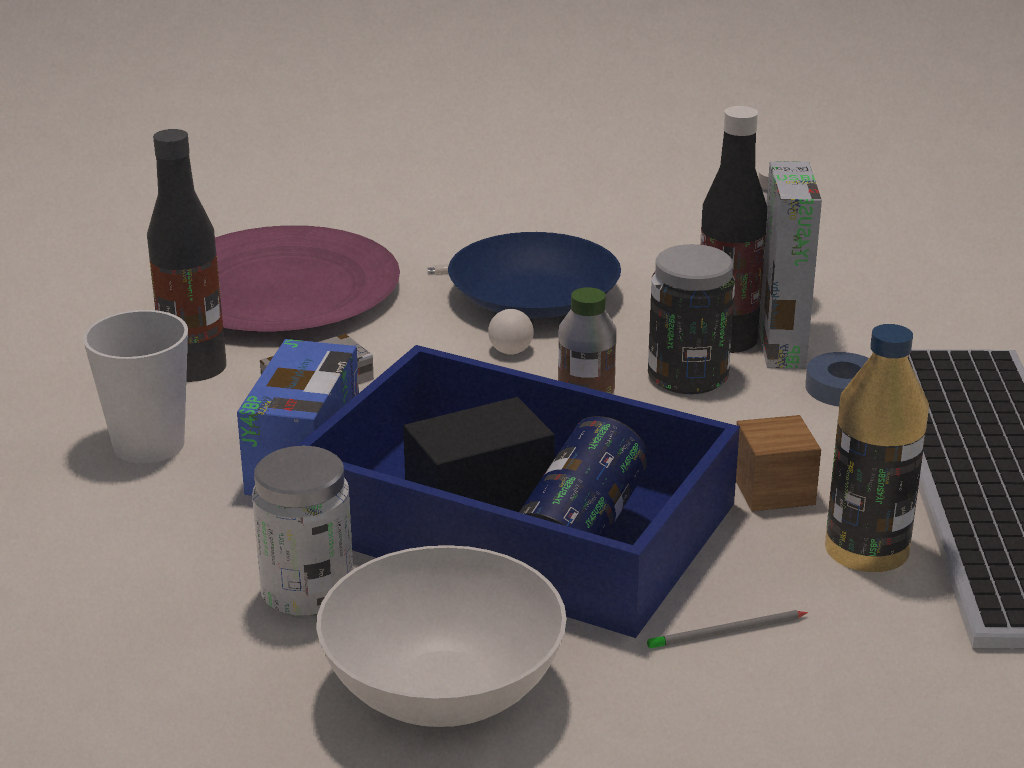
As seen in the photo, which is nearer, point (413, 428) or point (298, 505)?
point (298, 505)

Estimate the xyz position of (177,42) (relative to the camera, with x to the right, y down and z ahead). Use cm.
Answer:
(-46.4, -47.3, 246.6)

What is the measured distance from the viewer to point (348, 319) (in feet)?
5.741

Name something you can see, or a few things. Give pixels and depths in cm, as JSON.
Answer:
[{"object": "cup", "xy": [141, 382], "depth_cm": 147.1}, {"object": "pen", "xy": [724, 628], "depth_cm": 131.1}]

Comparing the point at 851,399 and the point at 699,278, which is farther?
the point at 699,278

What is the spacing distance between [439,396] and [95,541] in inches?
12.61

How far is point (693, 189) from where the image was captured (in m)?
2.024

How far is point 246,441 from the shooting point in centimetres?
145.0

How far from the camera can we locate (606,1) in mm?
2621

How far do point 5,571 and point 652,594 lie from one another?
0.503 metres

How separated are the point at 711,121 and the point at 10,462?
1039 mm

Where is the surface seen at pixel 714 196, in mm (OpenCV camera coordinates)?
(185, -172, 1628)

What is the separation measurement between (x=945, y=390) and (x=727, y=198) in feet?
0.857

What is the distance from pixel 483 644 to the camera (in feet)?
4.245

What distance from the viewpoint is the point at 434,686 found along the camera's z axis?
1258mm

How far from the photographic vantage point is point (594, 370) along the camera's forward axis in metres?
1.566

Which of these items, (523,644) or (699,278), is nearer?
(523,644)

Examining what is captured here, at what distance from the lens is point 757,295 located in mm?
1673
